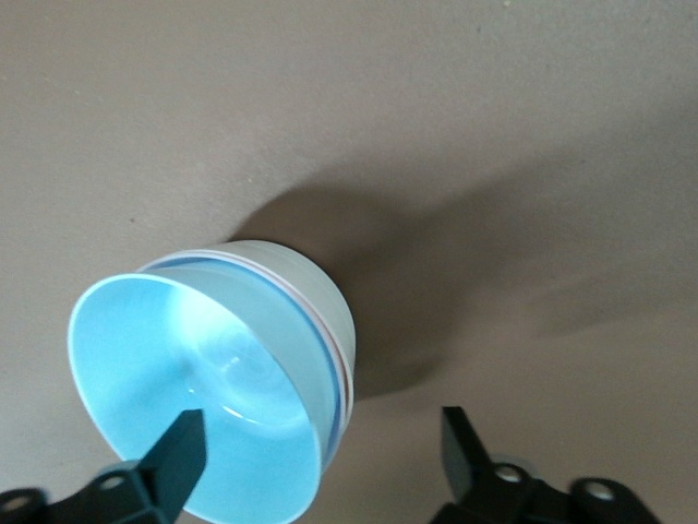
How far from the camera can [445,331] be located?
20.3 cm

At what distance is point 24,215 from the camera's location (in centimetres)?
24.6

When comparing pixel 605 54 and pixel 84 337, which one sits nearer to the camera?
pixel 605 54

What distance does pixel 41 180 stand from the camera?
0.763ft

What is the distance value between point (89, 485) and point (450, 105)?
168mm

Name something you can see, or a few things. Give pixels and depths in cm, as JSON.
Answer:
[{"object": "blue bowl", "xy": [196, 383], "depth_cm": 21.9}, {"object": "white bowl", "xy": [310, 289], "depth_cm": 17.6}]

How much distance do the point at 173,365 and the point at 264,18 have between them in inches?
6.54

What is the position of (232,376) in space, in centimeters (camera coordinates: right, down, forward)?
(-6.2, 5.9, 22.1)

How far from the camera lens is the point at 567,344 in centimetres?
18.9

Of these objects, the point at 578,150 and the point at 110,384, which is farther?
the point at 110,384

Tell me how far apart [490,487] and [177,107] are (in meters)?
0.195

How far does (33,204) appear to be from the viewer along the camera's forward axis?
0.241m

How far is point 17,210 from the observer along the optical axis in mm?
246

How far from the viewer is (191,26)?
0.179 metres

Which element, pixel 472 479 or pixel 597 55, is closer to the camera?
pixel 472 479

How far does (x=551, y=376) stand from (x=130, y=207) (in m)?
0.229

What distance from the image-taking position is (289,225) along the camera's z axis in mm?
203

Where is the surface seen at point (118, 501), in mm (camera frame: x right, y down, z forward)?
(-55, 56, 98)
